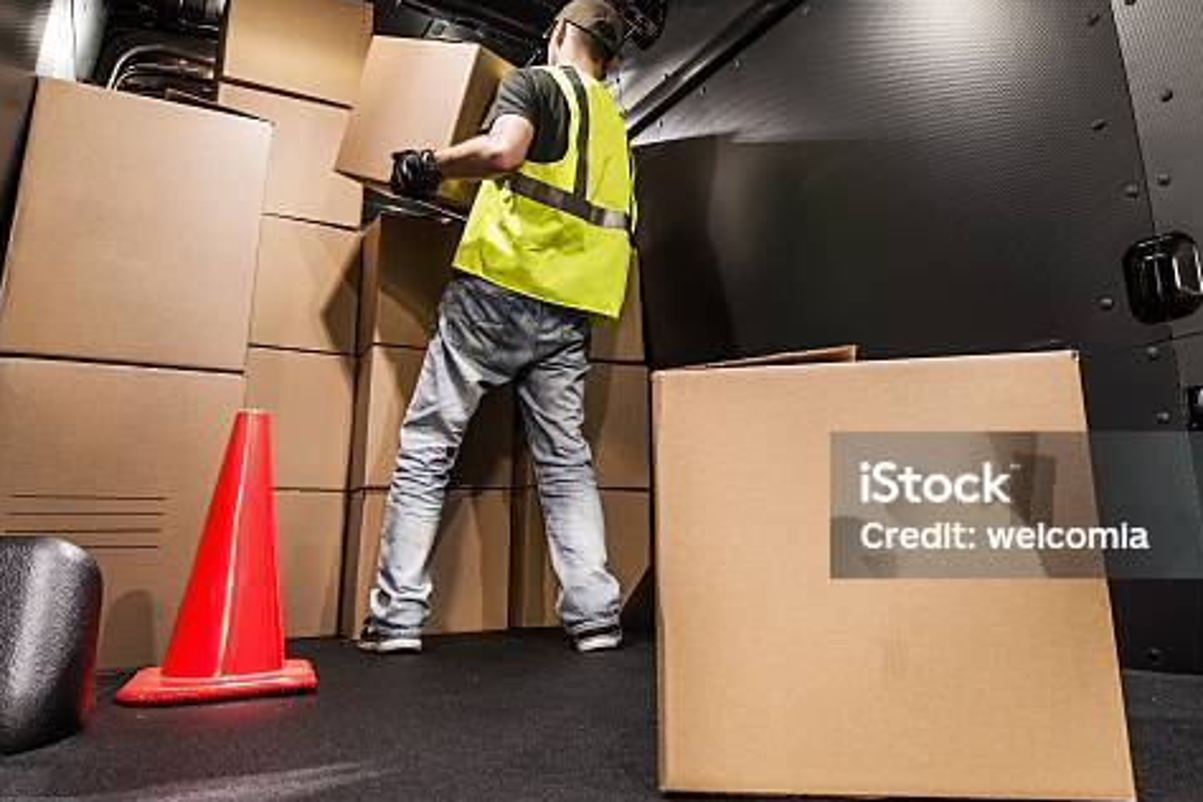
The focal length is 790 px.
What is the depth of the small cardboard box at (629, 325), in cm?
254.9
